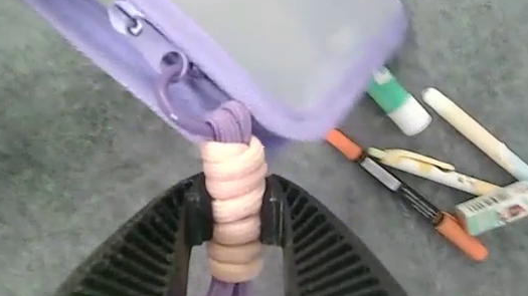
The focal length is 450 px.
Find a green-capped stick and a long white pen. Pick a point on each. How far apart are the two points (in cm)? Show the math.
Green-capped stick: pixel (398, 100), depth ≈ 29.6 cm
Long white pen: pixel (493, 152), depth ≈ 31.3 cm
Offset across the image ≈ 7.7 cm
Depth offset = 31.3 - 29.6 = 1.7 cm
Straight-line distance = sqrt(offset across the image^2 + depth offset^2) = sqrt(7.7^2 + 1.7^2) = 7.9 cm
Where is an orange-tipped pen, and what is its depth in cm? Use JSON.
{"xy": [415, 201], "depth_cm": 30.2}
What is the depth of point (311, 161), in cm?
30.1
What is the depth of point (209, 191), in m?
0.12
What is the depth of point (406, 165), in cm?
30.2
